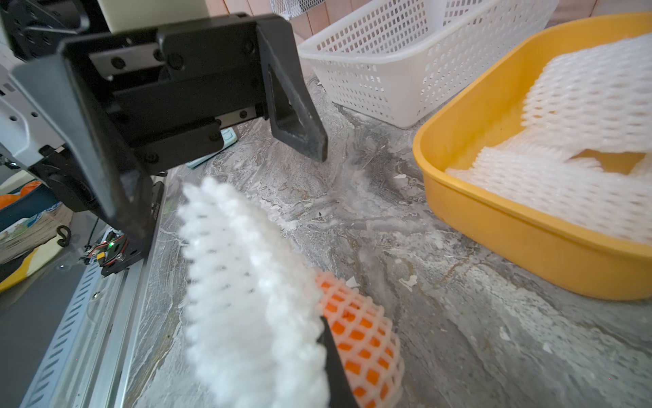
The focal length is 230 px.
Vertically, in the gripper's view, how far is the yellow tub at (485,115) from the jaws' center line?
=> 0.057 m up
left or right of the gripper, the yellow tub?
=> Right
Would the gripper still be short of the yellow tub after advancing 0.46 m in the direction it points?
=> No
